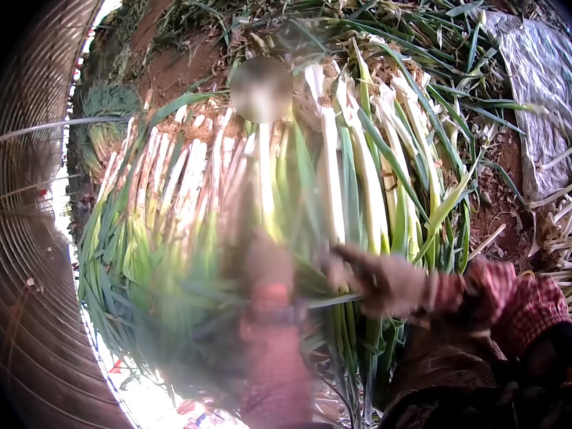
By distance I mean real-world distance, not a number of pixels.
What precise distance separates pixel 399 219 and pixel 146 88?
2.875 meters

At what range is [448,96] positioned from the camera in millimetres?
620

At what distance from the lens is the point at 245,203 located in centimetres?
50.4

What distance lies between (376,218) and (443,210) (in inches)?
5.50

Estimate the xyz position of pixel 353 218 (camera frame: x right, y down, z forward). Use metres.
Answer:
(0.129, 0.008, 0.411)

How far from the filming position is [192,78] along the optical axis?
4.531 feet

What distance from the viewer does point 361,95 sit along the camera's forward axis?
445 millimetres

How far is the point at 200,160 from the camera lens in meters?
0.542

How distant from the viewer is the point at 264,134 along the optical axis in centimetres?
47.8

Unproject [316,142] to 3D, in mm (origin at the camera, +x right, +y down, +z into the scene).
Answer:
(65, -157, 459)

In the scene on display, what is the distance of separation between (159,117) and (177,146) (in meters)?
0.109

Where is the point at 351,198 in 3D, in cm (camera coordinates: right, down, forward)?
(12.7, -3.2, 41.5)

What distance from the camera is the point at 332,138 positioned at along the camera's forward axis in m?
0.435

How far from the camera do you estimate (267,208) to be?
16.69 inches

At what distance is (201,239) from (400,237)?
1.503 feet

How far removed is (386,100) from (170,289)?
2.266 feet

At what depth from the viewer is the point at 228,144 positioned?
0.532 m
